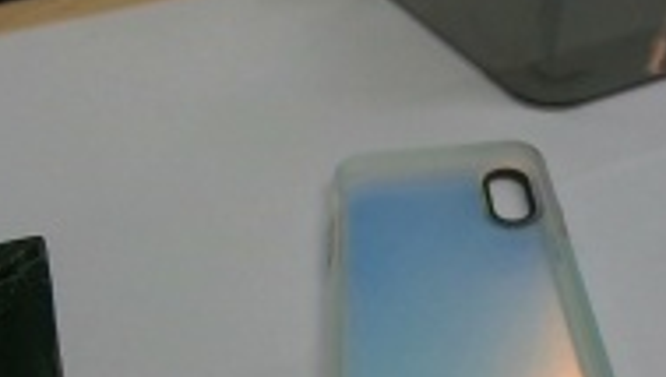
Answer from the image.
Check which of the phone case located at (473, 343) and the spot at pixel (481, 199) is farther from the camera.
The spot at pixel (481, 199)
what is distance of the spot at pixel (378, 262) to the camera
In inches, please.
Approximately 9.7 in
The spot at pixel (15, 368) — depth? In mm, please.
Approximately 78 mm
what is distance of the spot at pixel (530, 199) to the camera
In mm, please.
Approximately 265 mm
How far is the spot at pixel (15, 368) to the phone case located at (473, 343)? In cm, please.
Approximately 15.9 cm
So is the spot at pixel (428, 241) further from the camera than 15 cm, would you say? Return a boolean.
True
